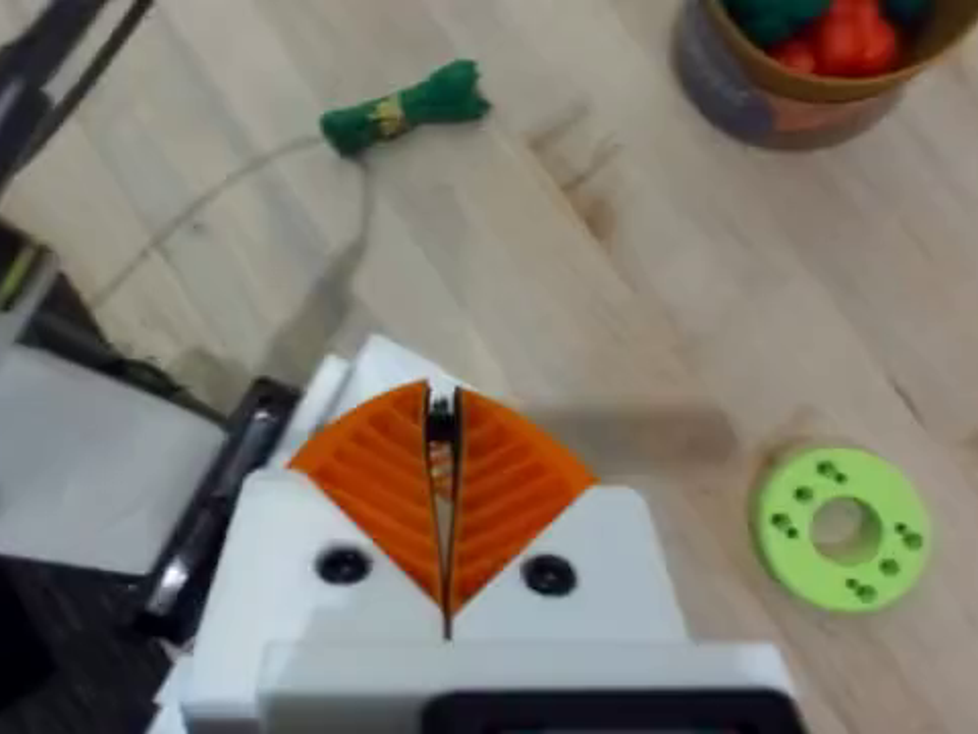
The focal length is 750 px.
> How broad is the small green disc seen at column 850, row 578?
About 9.2 centimetres
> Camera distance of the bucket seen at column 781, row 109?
About 38.5 centimetres
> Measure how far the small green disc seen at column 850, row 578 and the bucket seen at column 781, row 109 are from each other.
About 25.7 centimetres
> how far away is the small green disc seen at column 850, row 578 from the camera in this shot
About 41.1 centimetres
